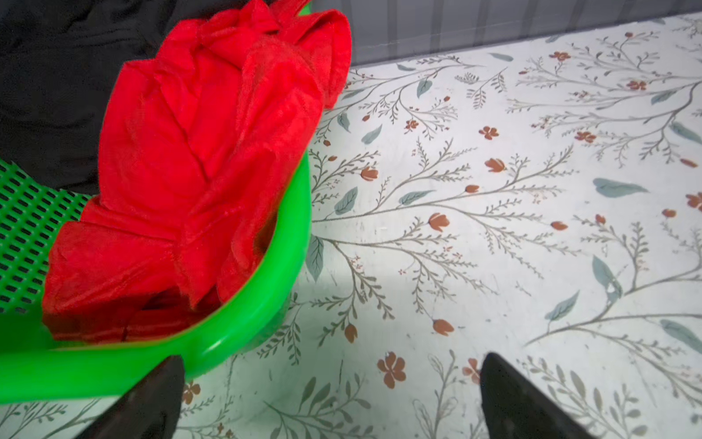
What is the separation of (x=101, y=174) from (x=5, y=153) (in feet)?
0.21

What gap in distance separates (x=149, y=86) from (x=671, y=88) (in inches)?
17.99

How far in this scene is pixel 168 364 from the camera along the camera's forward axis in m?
0.09

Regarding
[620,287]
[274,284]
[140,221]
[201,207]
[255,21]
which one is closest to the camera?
[274,284]

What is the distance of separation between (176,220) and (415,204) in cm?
18.6

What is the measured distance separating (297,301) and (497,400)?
14.6cm

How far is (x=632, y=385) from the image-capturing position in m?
0.17

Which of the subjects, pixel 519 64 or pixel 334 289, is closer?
pixel 334 289

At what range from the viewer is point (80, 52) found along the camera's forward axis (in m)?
0.25

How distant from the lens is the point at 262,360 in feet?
0.63

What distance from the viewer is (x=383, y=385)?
179 millimetres

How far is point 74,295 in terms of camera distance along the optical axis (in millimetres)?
183

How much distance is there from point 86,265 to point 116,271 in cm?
2.5

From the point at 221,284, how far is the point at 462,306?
0.479 ft

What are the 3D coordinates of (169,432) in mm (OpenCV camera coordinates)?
(-53, 58, 87)

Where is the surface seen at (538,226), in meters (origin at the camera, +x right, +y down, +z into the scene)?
(0.133, 0.004, 0.224)

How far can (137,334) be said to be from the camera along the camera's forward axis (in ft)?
0.62

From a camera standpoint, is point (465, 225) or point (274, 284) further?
point (465, 225)

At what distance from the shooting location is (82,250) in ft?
0.68

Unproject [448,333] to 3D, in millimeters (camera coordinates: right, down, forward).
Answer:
(58, 64, 191)

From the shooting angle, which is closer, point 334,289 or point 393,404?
point 393,404

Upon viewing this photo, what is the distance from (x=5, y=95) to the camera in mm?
213

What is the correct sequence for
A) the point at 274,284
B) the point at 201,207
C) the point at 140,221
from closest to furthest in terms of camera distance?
1. the point at 274,284
2. the point at 201,207
3. the point at 140,221
